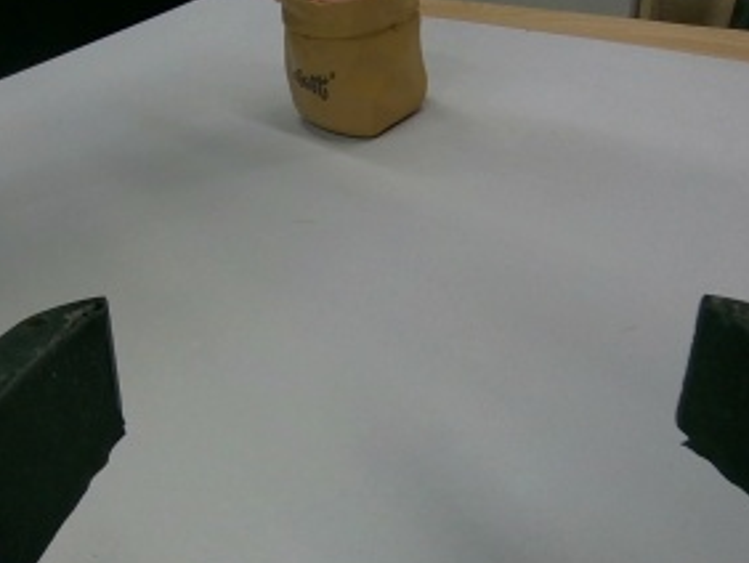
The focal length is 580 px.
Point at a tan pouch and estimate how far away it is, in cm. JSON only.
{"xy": [354, 51], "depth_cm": 30.0}
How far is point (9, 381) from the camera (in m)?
0.066
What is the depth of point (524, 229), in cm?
24.5
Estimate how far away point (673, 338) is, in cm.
18.8
